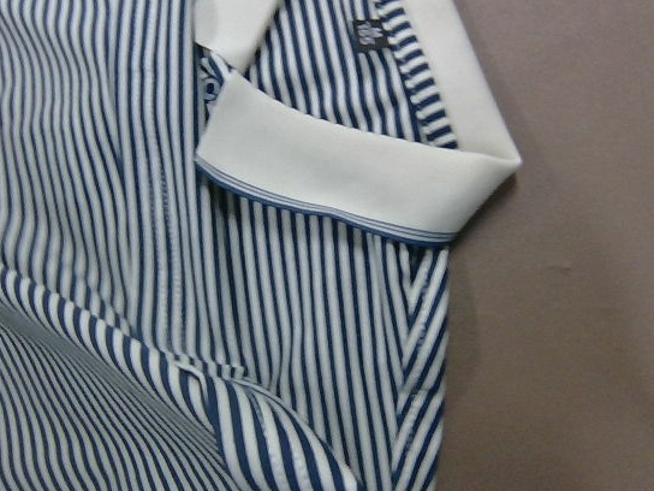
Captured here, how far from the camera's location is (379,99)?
0.22m

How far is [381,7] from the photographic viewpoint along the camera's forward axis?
0.23 m

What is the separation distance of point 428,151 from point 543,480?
122mm

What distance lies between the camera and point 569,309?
20.0 cm

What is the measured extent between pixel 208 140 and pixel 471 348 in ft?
0.42

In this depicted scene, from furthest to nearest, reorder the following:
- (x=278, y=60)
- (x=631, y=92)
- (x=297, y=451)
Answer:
(x=278, y=60), (x=631, y=92), (x=297, y=451)

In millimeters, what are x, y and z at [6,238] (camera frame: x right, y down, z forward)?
(-138, -3, 237)

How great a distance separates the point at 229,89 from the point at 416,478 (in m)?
0.16

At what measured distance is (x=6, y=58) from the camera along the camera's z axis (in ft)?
0.83

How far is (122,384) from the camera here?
21.8 cm

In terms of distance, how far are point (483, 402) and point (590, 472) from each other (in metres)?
0.04

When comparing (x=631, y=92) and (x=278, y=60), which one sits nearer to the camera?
(x=631, y=92)

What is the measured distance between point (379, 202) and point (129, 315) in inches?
4.30

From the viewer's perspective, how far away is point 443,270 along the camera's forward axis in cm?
20.8

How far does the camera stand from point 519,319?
0.664ft

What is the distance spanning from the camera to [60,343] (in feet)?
0.74

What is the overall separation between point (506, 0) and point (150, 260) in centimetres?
17.4

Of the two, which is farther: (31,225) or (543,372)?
(31,225)

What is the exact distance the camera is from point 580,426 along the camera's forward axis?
0.19 meters

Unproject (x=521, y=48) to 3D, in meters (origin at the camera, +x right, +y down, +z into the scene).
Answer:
(0.074, -0.075, 0.213)

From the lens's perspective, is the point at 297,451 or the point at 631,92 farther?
the point at 631,92

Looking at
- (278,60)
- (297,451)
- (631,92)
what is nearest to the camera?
(297,451)

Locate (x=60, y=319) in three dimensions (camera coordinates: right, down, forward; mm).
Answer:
(-107, 30, 221)
